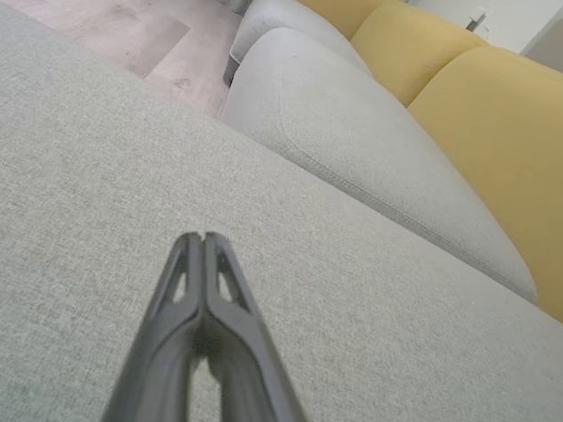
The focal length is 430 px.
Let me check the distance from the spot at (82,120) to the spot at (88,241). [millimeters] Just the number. 111
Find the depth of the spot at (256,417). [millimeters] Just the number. 62
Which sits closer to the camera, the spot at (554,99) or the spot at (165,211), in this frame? spot at (165,211)
